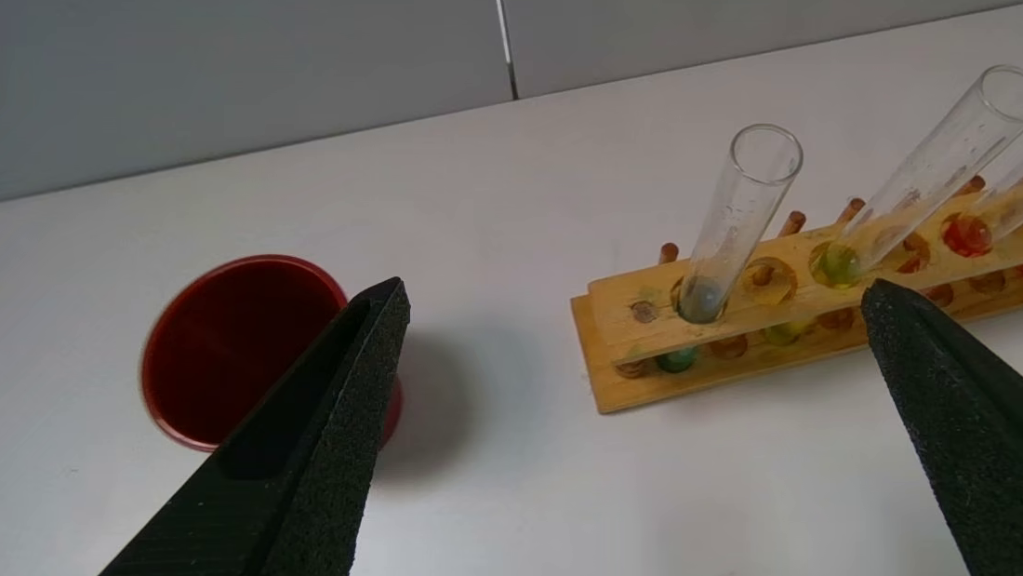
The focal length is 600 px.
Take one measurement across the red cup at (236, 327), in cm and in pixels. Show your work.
Real size ≈ 7.9 cm
Edges: (154, 419), (299, 258)
Apparent size = sqrt((299 - 154)^2 + (419 - 258)^2) = 217 px
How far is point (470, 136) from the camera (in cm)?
39.2
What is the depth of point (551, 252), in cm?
35.7
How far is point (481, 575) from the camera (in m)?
0.284
